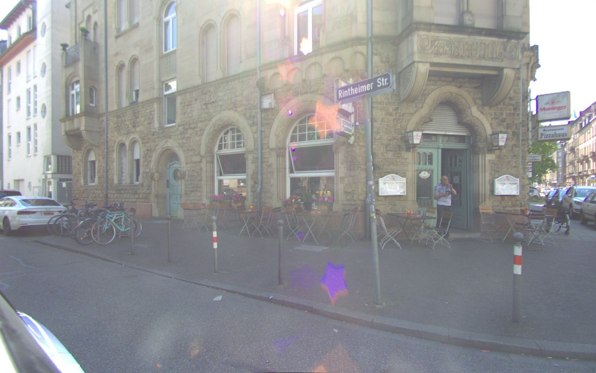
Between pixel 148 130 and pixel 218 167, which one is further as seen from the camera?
pixel 148 130

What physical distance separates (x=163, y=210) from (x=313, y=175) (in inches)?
314

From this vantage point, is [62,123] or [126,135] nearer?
[126,135]

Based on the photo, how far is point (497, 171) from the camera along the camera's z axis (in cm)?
877

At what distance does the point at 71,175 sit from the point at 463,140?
24.0m

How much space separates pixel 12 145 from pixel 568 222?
35997 mm

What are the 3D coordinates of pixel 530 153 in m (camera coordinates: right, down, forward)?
(6.91, -0.91, 9.04)

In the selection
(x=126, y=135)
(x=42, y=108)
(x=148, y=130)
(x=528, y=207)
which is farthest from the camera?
(x=42, y=108)

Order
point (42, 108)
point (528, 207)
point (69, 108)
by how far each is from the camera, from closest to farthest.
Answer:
point (528, 207) < point (69, 108) < point (42, 108)

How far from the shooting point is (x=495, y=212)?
8.70 metres

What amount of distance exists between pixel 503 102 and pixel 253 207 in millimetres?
8105

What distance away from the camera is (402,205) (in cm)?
837

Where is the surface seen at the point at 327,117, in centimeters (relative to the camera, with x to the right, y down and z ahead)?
(101, -197, 933)

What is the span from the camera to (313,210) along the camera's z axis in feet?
26.7

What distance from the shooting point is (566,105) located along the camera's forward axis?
28.5 ft

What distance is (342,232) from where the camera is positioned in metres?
8.58

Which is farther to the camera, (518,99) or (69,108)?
(69,108)

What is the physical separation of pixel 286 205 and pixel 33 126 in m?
23.2

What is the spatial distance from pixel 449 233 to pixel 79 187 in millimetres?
19642

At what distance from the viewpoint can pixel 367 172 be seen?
27.7 ft

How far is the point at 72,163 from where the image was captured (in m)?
21.7

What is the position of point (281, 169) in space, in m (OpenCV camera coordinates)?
(-0.39, -0.49, 9.93)

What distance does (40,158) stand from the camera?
21.9 m
